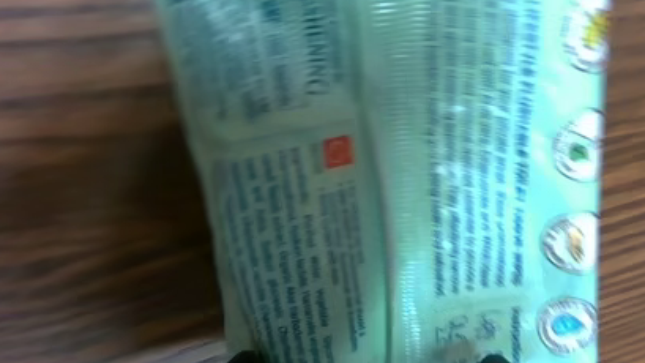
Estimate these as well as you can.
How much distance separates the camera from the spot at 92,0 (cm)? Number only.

9.5

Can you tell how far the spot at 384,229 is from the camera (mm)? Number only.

98

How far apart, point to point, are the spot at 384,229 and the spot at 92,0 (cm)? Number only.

6.6

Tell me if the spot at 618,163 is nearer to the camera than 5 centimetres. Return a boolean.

false

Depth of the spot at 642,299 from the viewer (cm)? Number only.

12.9

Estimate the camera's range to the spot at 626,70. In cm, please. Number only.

11.6

